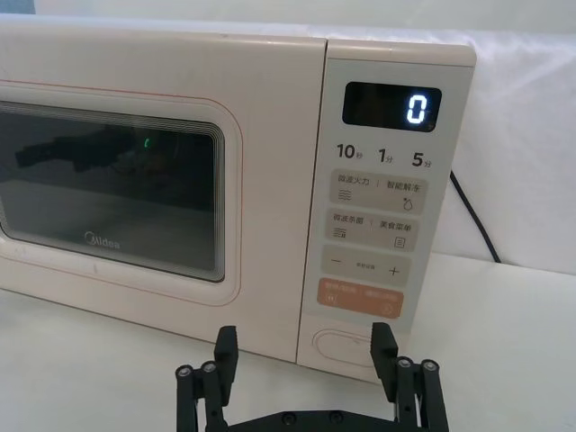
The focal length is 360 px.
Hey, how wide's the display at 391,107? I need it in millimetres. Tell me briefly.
The estimated width of the display at 391,107 is 23 millimetres.

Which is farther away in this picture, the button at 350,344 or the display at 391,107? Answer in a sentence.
Of the button at 350,344 and the display at 391,107, the more distant from the viewpoint is the button.

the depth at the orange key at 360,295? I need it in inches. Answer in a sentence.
From the lens, the orange key at 360,295 is about 9.7 inches away.

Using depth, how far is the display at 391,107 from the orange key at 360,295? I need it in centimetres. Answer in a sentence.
The distance of the display at 391,107 from the orange key at 360,295 is about 12.6 centimetres.

